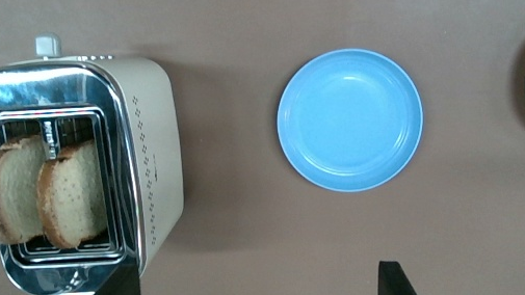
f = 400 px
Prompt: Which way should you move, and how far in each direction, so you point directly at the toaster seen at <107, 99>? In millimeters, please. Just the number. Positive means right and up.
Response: [-163, 61]

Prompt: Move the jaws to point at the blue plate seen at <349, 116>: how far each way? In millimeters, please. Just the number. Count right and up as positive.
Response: [97, 29]

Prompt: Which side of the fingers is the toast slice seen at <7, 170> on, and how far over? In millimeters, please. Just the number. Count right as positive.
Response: -249

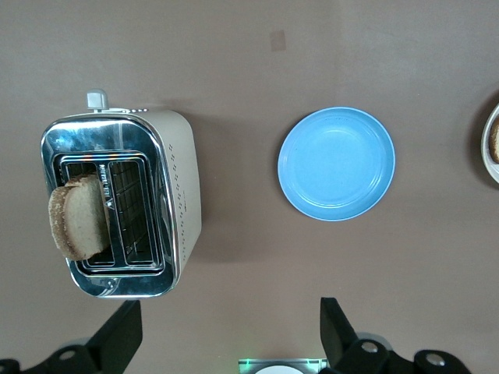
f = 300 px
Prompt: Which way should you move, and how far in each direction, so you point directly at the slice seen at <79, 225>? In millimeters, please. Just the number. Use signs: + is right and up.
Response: [-194, 4]

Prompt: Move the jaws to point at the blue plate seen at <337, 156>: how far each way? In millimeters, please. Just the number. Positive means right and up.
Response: [158, 89]

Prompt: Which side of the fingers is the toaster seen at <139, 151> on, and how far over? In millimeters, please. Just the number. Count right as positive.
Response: -122

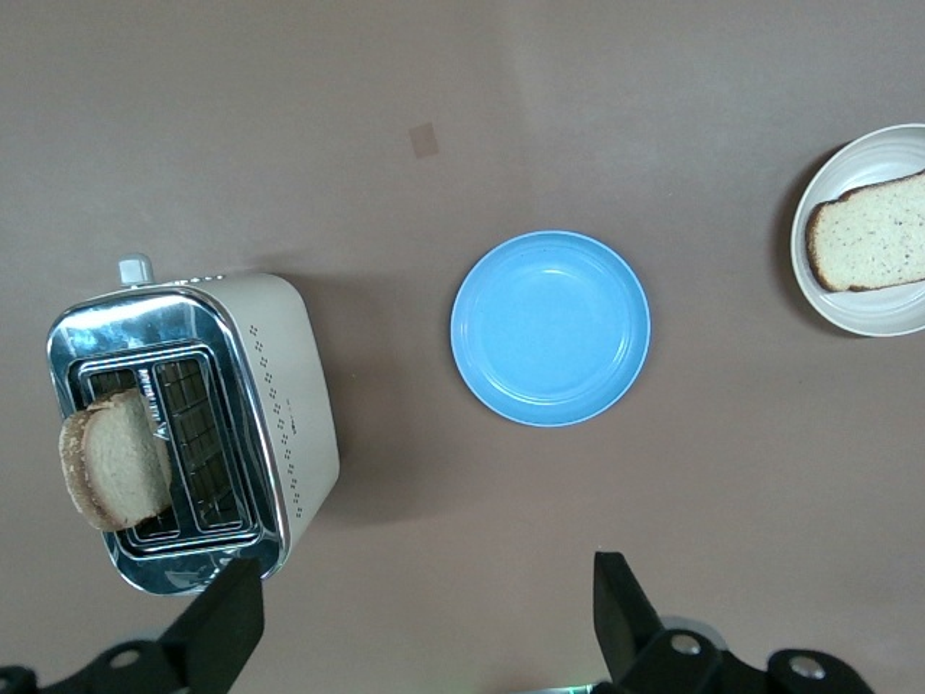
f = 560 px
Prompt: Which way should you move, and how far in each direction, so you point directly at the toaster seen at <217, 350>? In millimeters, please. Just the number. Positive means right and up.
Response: [-174, 42]

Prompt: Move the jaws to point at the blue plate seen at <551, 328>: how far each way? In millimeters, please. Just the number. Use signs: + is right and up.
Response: [96, 50]

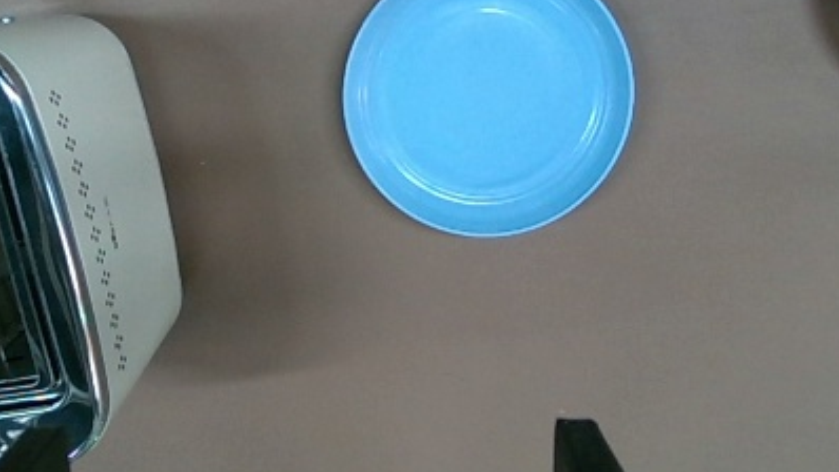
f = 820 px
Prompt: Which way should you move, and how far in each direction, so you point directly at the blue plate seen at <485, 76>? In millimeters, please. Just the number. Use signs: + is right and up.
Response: [91, 62]

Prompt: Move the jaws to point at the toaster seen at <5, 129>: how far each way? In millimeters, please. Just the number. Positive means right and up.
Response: [-175, 40]

